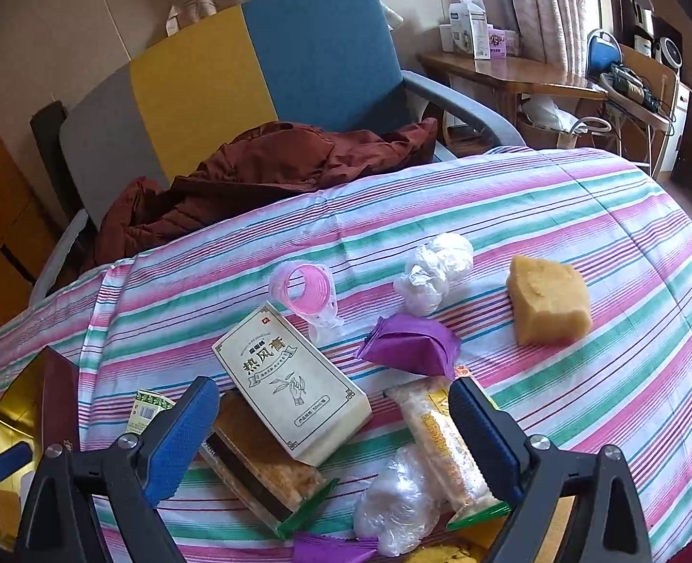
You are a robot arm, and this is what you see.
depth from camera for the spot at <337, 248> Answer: 29.0 cm
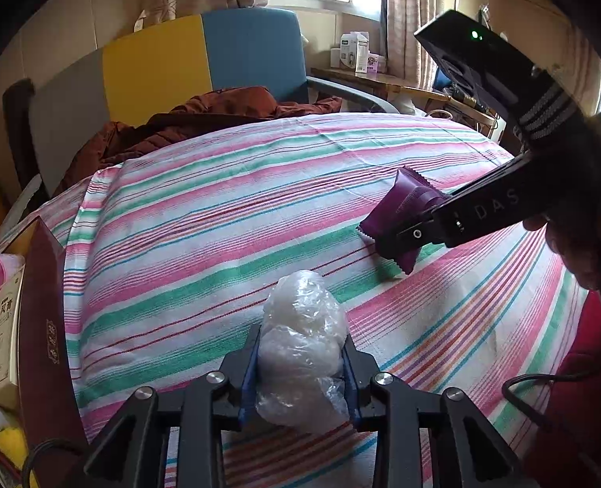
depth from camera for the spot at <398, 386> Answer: 6.4 cm
